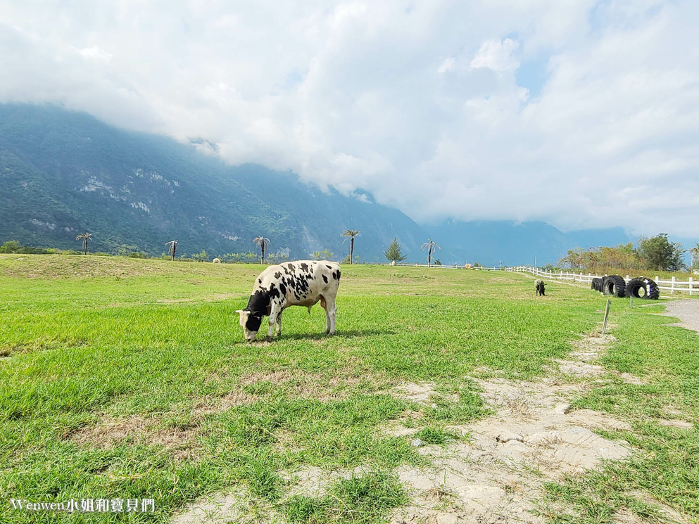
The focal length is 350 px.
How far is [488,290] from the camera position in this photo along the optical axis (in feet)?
124

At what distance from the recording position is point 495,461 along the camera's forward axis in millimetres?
3972

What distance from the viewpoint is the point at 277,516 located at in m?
3.04

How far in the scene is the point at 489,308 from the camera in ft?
60.6

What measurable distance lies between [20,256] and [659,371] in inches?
2396

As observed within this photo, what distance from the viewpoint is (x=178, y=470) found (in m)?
3.65

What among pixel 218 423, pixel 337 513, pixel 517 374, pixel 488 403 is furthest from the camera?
pixel 517 374

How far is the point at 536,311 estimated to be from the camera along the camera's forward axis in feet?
57.8

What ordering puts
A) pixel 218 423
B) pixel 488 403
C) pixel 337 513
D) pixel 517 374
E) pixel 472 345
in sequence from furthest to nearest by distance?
pixel 472 345 → pixel 517 374 → pixel 488 403 → pixel 218 423 → pixel 337 513

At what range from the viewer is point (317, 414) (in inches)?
201

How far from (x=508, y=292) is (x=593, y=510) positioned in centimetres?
3461

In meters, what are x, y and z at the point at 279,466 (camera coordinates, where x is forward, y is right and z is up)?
(3.77, -0.74, -2.20)

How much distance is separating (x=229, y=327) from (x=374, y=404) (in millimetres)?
7379

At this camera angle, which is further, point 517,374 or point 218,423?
point 517,374

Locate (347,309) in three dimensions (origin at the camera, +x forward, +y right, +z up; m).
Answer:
(16.88, -0.09, -2.33)

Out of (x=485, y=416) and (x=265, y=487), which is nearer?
(x=265, y=487)

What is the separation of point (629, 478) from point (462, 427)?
5.97 ft

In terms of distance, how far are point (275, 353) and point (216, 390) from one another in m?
2.54

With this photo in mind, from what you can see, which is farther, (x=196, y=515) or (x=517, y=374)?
(x=517, y=374)

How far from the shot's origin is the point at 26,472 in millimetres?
3544

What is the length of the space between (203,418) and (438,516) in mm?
3432

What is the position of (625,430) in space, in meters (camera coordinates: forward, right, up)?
(4.79, 3.77, -2.32)

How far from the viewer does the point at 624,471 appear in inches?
146
